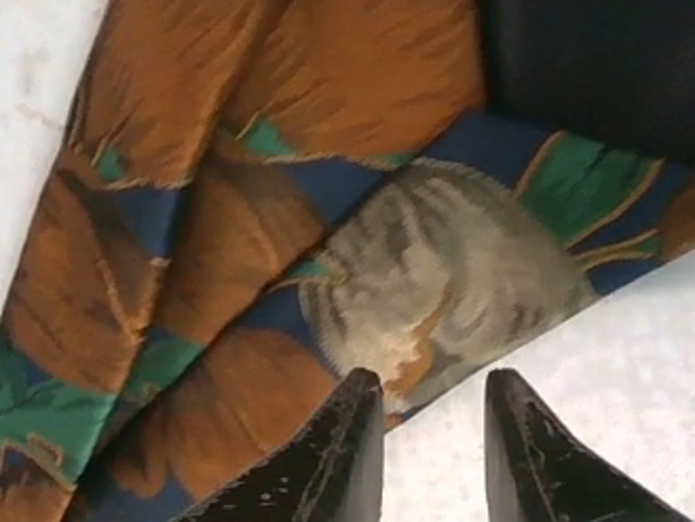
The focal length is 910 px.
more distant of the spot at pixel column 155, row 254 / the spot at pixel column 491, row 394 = the spot at pixel column 155, row 254
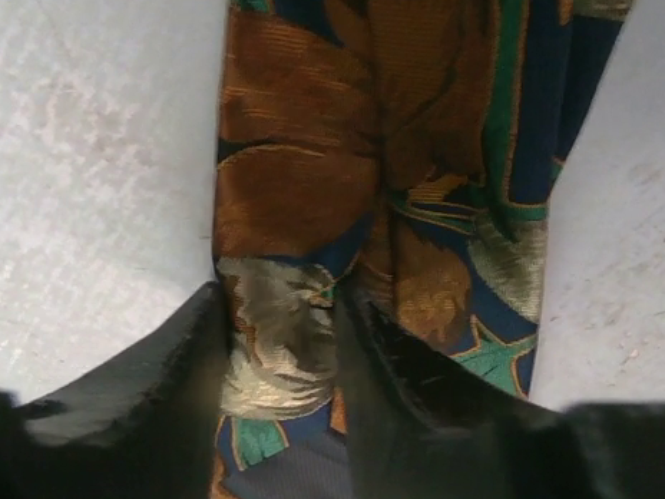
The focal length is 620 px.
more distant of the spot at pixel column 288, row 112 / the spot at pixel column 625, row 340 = the spot at pixel column 625, row 340
